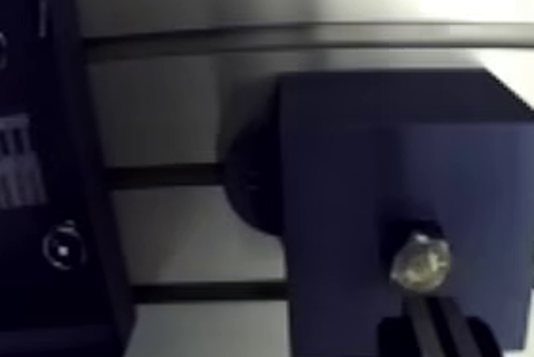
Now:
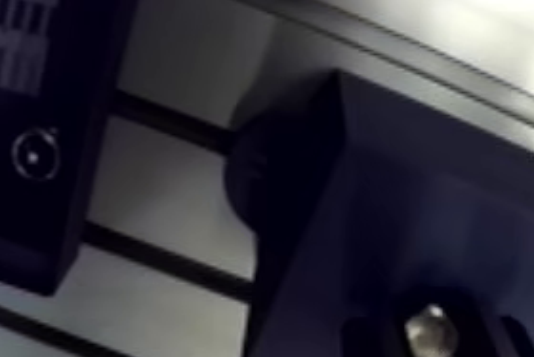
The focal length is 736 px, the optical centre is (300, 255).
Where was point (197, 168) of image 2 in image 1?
[204, 204]
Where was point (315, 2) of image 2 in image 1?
[233, 28]
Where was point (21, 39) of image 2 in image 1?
[14, 161]
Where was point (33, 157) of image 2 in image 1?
[63, 250]
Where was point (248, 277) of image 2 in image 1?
[281, 276]
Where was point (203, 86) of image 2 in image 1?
[175, 136]
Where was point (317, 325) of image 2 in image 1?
[326, 292]
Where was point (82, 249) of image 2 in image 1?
[138, 309]
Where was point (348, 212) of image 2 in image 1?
[305, 191]
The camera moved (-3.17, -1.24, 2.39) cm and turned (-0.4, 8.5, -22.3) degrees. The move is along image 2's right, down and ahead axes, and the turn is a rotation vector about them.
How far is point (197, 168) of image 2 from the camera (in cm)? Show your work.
In image 1: (204, 204)
Lens distortion: small
With the camera's turn undone = (204, 204) rotated by (0.4, -8.5, 22.3) degrees = (121, 142)
Shift in x = 121 − 197 = -76 px
Pixels from centre = 121 − 300 = -179 px
Depth = (focal length × move right − pixels from centre × move ahead) ÷ shift = (736 × (-3.17) − (-179) × 2.39) ÷ (-76) = (-2333.12 − (-427.81)) ÷ (-76) = -1905.31 ÷ (-76) = 25.1 cm
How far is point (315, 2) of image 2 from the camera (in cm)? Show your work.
In image 1: (233, 28)
Lens distortion: too large to triangulate
Depth ≈ 22.1 cm
